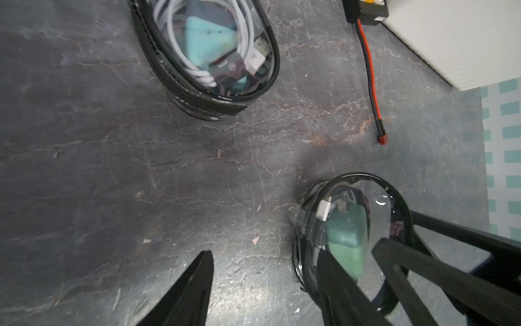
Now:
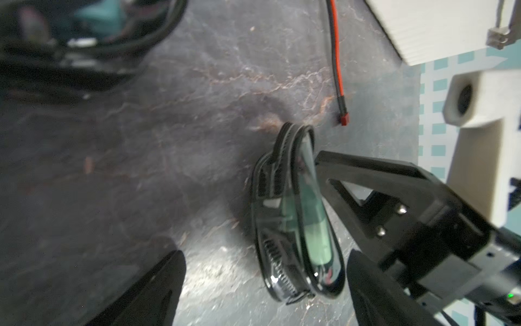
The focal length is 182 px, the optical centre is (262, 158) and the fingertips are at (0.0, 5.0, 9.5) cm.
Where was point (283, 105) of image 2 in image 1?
[327, 126]
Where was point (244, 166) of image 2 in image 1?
[298, 167]
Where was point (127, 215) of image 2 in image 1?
[232, 185]
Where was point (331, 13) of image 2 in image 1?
[366, 57]
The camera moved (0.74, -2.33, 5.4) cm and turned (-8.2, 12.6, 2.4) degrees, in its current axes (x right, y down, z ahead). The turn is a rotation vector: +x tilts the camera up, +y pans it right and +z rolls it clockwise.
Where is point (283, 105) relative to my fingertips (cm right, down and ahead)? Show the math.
In image 1: (327, 126)
Lens distortion: small
With the camera's turn undone = (327, 126) rotated by (8.2, -12.6, -2.4) degrees = (284, 99)
Shift in y = 99 − 105 = -6 px, too small to triangulate
Depth by eye ≈ 15.0 cm
Right of the camera ≈ 1.7 cm
Down from the camera ≈ -4.1 cm
Offset = (right, down, depth) − fingertips = (1.7, -4.1, 15.0) − (0.0, 5.0, 9.5) = (1.7, -9.1, 5.5) cm
Between the fingers? no
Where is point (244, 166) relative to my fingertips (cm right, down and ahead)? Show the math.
In image 1: (298, 167)
Lens distortion: small
With the camera's turn undone = (298, 167) rotated by (8.2, -12.6, -2.4) degrees = (257, 140)
Shift in y = 140 − 166 = -26 px
Pixels from centre = 140 − 158 = -18 px
Depth = (focal length × move down − pixels from centre × move ahead) ÷ shift = (182 × (-2.33) − (-18) × 5.4) ÷ (-26) = (-424.06 − (-97.2)) ÷ (-26) = -326.86 ÷ (-26) = 12.6 cm
Right of the camera = (x − centre x) × depth ÷ focal length = (244 − 262) × 12.6 ÷ 182 = -1.2 cm
Down from the camera = (y − centre y) × depth ÷ focal length = (166 − 158) × 12.6 ÷ 182 = 0.6 cm
Offset = (right, down, depth) − fingertips = (-1.2, 0.6, 12.6) − (0.0, 5.0, 9.5) = (-1.2, -4.4, 3.1) cm
Between the fingers? no
